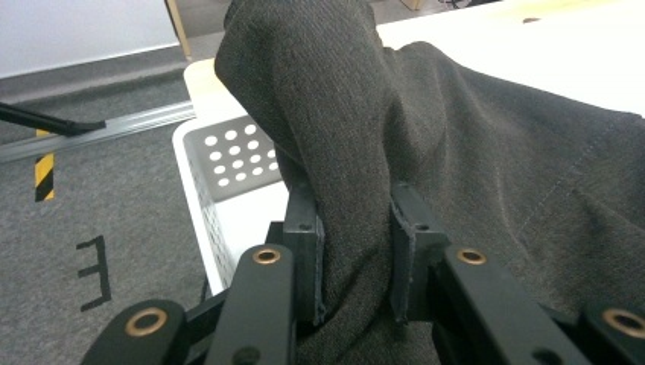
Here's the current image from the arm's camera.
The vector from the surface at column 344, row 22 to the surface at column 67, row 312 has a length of 1.06 m.
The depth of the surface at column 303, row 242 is 0.08 m.
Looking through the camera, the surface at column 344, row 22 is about 0.08 m away.
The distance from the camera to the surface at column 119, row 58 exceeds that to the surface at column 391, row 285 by 1.19 m.
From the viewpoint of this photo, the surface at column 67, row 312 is 0.83 m away.
